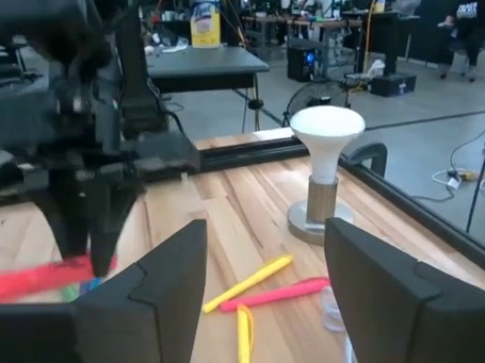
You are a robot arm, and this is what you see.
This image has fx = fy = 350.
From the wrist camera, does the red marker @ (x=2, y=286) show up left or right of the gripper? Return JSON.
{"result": "left"}
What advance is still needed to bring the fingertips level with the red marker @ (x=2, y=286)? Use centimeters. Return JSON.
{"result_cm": 5.4}
